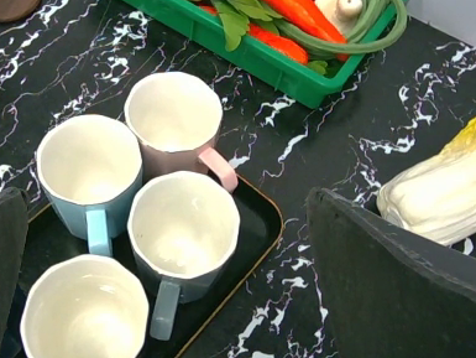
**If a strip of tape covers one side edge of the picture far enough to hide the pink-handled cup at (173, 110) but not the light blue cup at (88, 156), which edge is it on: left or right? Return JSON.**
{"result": "right"}

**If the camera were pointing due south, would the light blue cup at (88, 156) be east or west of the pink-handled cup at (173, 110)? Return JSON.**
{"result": "east"}

